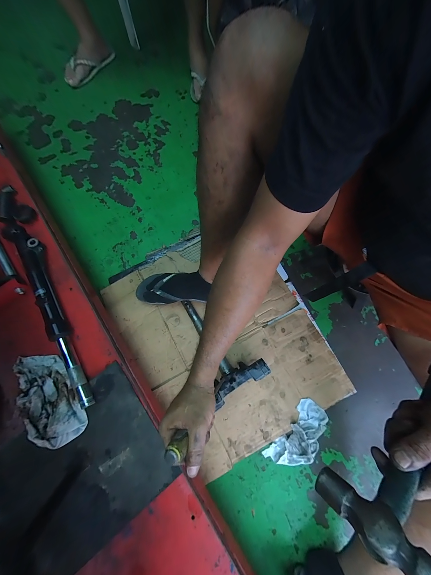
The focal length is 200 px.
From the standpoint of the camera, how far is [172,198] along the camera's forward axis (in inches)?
28.56

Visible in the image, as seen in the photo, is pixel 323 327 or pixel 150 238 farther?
pixel 150 238

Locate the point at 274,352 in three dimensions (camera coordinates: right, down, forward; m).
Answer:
(0.170, 0.188, 0.559)

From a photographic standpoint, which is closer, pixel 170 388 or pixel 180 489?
pixel 180 489

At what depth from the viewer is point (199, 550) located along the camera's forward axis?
347 millimetres

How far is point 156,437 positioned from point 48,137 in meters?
1.137

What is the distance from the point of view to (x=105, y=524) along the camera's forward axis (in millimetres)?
364

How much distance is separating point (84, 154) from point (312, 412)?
117.8 cm

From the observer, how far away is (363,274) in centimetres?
32.8

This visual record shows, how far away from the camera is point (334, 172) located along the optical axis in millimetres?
197

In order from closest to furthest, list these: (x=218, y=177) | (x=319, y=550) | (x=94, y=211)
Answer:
(x=218, y=177)
(x=319, y=550)
(x=94, y=211)

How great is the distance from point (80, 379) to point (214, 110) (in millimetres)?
523

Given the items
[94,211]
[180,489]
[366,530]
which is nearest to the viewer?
[366,530]

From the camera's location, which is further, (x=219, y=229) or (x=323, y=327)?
(x=323, y=327)

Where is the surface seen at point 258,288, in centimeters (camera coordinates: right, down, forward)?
(6.6, 0.3, 29.9)

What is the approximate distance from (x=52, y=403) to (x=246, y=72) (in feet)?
2.082

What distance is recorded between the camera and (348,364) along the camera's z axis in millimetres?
556

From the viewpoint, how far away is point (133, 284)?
0.631 m

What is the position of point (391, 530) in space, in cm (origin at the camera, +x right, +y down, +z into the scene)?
(15.7, 21.7, 16.5)

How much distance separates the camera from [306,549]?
444 mm

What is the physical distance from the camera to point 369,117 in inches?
6.26

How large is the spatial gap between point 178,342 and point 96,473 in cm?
31.0

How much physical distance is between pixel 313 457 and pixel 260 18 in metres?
0.761
